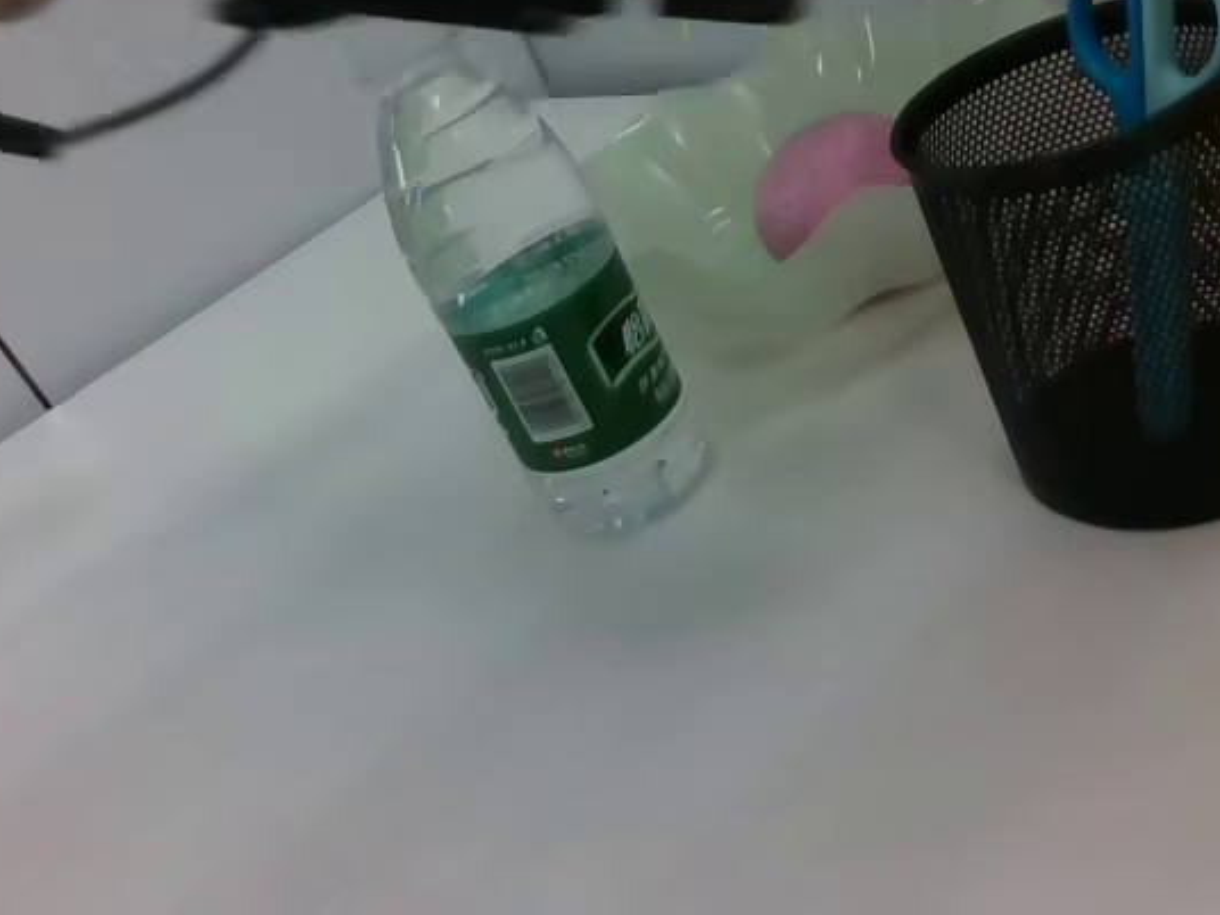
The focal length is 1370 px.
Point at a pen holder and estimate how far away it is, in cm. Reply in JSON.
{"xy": [1111, 290], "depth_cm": 30.9}
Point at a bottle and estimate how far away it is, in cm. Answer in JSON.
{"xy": [545, 347], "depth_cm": 40.6}
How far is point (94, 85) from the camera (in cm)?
84.6
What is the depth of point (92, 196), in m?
0.861
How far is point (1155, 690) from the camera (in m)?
0.295
